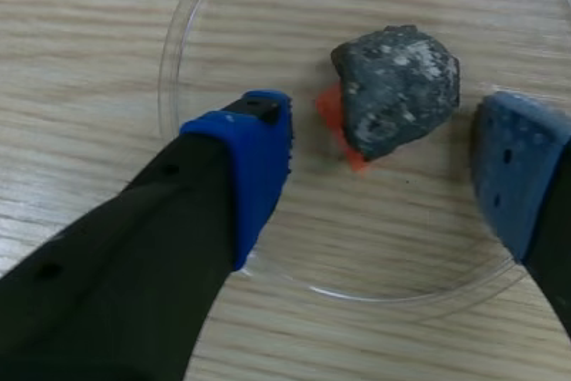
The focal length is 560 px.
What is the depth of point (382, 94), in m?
0.10
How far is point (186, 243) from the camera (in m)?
0.09
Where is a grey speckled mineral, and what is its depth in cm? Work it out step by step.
Pixel: (395, 88)
Opposite edges: (362, 36), (414, 139)
Apparent span = sqrt((414 - 362)**2 + (139 - 36)**2) = 115 px
Real span ~ 2.1 cm
Depth = focal length * real span / apparent span = 560 * 2.1 / 115 = 10.2 cm
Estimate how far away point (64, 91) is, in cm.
12.8
